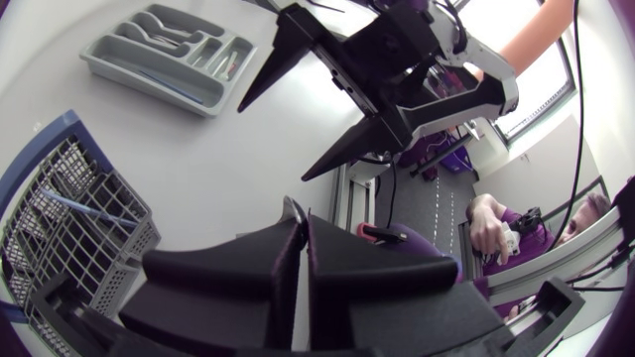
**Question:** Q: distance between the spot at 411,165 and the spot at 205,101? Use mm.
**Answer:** My estimate is 1860 mm.

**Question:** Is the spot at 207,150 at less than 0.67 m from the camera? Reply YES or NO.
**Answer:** YES

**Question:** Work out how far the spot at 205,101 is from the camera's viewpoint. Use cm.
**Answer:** The spot at 205,101 sits about 39.8 cm away.

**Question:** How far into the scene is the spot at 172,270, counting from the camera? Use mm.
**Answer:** I'd say 37 mm.

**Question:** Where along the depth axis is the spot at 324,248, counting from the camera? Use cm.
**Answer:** Close to 6.1 cm.

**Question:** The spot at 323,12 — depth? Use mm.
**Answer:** That's 1043 mm.

